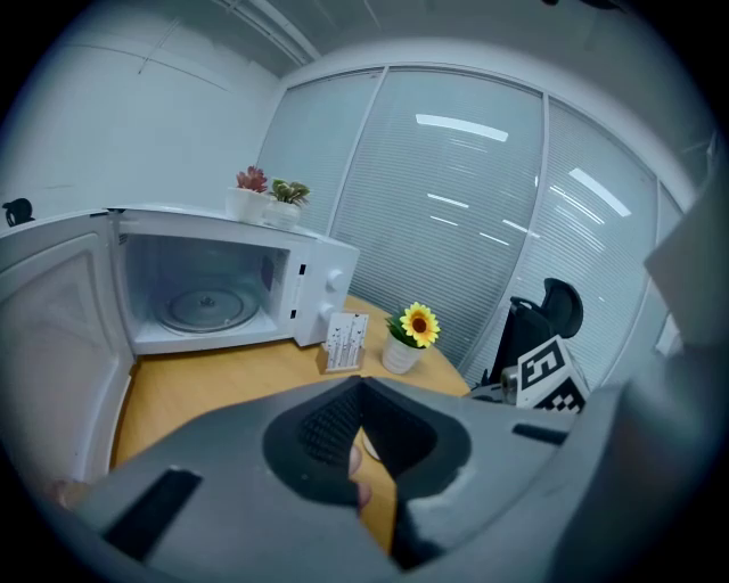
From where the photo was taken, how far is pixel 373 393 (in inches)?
3.60

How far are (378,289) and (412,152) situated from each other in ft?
2.735

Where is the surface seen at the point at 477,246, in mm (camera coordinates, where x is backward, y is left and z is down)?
(-759, -580, -223)

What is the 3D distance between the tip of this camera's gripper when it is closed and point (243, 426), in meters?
0.084

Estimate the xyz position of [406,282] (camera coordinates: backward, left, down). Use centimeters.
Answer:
(-92.9, -23.9, -4.3)

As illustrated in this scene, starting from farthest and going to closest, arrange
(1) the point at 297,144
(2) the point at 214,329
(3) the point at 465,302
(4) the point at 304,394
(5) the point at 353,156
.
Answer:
(1) the point at 297,144 > (5) the point at 353,156 > (3) the point at 465,302 > (2) the point at 214,329 > (4) the point at 304,394

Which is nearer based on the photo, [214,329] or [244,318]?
[214,329]

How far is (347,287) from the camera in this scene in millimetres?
387

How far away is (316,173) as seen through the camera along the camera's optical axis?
1060mm

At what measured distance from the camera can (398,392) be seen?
82 mm

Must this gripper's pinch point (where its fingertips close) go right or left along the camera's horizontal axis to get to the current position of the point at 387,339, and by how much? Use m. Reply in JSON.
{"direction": "right", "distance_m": 0.053}

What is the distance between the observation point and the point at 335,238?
3.515 feet

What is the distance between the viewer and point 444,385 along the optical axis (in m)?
0.410

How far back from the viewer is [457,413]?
51 mm

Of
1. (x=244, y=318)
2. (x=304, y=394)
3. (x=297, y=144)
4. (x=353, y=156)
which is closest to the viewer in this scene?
(x=304, y=394)

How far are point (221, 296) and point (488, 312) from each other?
1097 millimetres

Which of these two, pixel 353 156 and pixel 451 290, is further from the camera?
pixel 353 156

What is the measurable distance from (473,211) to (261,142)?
1.968 m

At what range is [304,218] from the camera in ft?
3.762

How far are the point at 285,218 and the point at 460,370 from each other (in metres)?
1.086

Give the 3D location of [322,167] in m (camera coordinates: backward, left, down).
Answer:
(-1.031, 0.276, -0.855)

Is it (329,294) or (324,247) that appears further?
(329,294)

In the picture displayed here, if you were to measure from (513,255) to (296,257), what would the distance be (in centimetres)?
96.3

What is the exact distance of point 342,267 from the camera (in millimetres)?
352

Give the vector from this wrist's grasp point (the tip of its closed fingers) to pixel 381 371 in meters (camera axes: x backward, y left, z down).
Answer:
(-0.289, -0.037, 0.147)

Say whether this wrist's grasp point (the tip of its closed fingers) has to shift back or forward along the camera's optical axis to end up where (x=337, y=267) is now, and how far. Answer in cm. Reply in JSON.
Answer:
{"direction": "forward", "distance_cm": 23.5}

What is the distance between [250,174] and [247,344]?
330 millimetres
